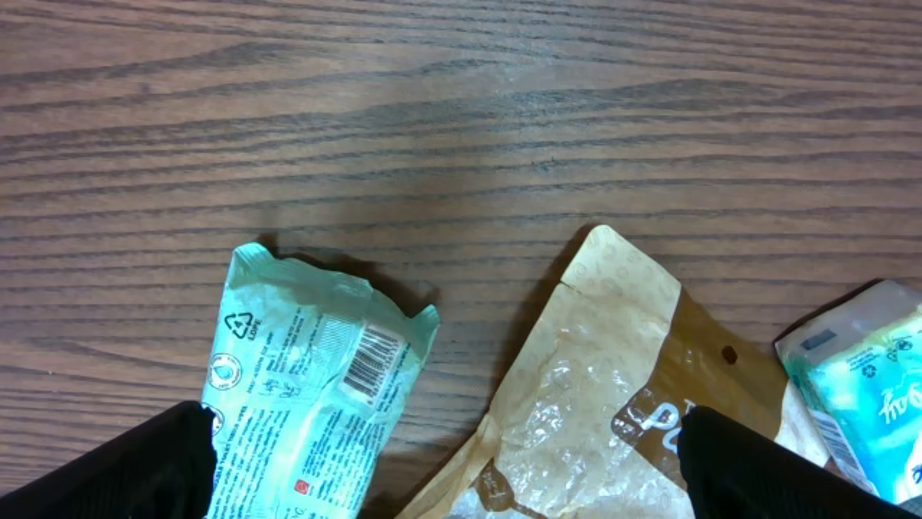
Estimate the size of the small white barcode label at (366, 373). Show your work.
Real size ≈ 2.8 cm
Edge pixels: (355, 397), (387, 330)
Size in pixels = √((387 − 355)² + (397 − 330)²) = 74 px
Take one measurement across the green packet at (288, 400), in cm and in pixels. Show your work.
Real size ≈ 6.9 cm
Edge pixels: (208, 373), (390, 434)
Size in pixels = √((390 − 208)² + (434 − 373)²) = 192 px
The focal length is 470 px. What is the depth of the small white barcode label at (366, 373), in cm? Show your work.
Distance from the camera = focal length × real size / size in pixels = 470 × 2.8 / 74 = 17.8 cm
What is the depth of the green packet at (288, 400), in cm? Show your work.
Distance from the camera = focal length × real size / size in pixels = 470 × 6.9 / 192 = 16.9 cm
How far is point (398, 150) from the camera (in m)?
0.174
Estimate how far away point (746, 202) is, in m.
0.180
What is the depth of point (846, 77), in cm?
17.0
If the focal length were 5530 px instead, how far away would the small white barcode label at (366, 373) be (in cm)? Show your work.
Distance from the camera = focal length × real size / size in pixels = 5530 × 2.8 / 74 = 209.2 cm
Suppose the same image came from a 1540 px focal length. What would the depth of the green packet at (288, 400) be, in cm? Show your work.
Distance from the camera = focal length × real size / size in pixels = 1540 × 6.9 / 192 = 55.3 cm
